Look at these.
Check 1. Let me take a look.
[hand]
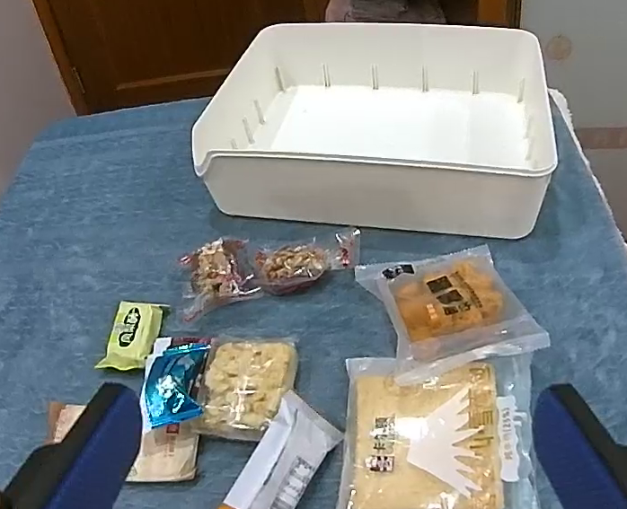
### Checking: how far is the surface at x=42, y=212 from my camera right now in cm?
56.7 centimetres

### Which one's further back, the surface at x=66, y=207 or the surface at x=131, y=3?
the surface at x=131, y=3

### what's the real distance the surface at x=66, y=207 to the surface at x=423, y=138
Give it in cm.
39.5 centimetres

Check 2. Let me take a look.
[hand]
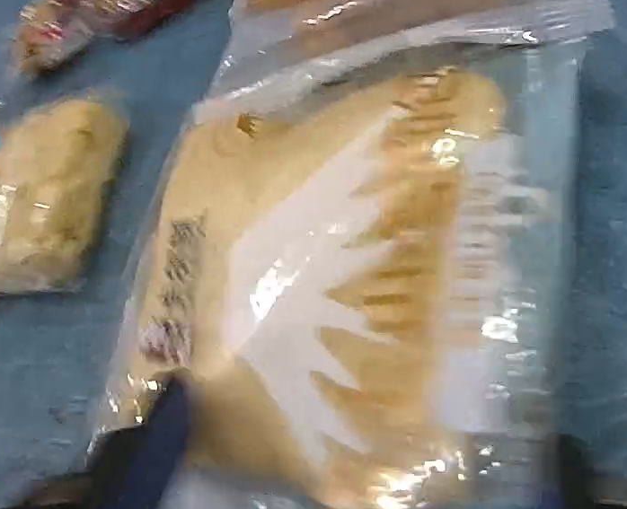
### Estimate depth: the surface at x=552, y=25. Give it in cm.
12.0 centimetres

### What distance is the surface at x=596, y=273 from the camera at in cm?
12.6 centimetres

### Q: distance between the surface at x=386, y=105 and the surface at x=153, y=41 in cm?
15.4 centimetres

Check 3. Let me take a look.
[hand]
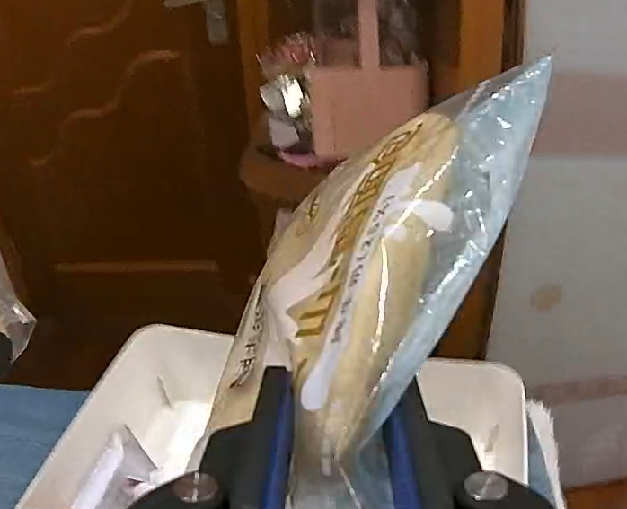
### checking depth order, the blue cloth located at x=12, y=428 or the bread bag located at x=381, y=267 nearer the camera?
the bread bag

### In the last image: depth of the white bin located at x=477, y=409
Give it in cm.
40.7 centimetres

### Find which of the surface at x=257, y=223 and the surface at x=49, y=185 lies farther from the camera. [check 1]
the surface at x=49, y=185

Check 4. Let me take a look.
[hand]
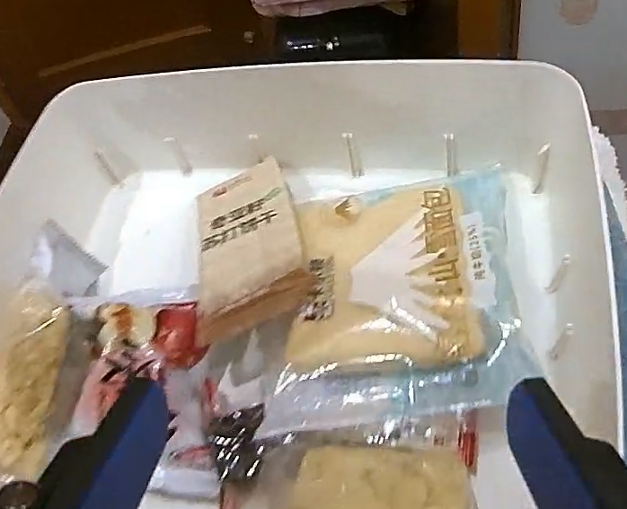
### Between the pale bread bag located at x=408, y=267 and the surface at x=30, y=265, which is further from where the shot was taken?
the surface at x=30, y=265

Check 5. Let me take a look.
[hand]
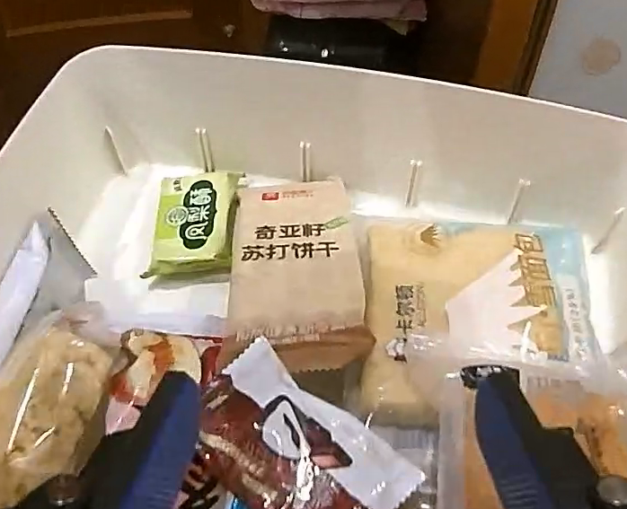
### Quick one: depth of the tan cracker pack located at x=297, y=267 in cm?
24.7 centimetres

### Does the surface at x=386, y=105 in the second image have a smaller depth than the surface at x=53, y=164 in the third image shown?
yes

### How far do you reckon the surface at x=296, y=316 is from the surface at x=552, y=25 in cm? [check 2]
9.4 centimetres

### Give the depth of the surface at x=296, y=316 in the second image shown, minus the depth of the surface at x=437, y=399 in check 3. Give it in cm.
-30.3 centimetres

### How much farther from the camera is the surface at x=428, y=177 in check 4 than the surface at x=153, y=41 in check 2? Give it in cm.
9.2 centimetres

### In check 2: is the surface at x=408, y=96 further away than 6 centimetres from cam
yes

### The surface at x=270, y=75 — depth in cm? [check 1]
62.8 centimetres

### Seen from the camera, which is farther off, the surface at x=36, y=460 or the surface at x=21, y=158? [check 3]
the surface at x=21, y=158

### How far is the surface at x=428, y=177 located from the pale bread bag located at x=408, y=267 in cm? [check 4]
8.8 centimetres

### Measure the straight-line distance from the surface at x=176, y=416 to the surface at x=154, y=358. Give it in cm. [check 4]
3.0 centimetres

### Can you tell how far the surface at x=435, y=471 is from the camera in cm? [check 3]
8.4 centimetres

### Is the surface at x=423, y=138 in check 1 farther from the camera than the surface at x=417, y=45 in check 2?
yes

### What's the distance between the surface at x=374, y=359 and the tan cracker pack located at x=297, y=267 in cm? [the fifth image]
5.7 centimetres

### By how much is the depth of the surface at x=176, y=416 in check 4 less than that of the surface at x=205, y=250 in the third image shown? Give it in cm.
124.1 centimetres

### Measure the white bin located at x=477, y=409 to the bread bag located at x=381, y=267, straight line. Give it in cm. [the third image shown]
33.9 centimetres

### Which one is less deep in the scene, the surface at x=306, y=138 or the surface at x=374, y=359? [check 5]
the surface at x=374, y=359

